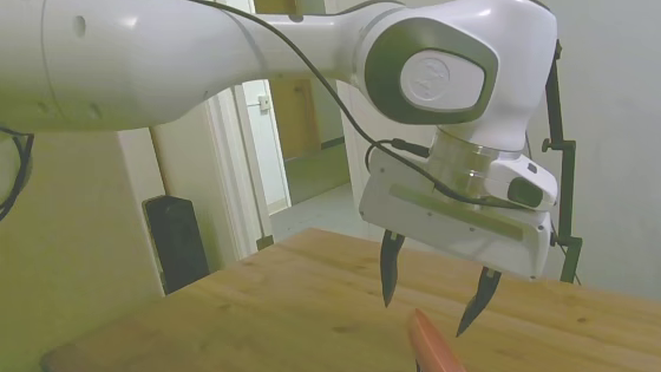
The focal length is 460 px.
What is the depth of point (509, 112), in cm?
40.2
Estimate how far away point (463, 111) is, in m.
0.376
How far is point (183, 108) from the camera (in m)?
0.361
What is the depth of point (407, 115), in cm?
37.3
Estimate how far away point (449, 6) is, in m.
0.379
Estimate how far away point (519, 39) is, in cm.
37.9
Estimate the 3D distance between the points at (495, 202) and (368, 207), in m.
0.136
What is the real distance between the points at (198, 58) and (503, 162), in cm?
27.0
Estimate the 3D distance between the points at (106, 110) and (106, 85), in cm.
2.0
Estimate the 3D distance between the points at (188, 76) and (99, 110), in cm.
6.4
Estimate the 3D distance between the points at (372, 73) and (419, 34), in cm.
4.6
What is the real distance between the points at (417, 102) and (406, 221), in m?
0.161
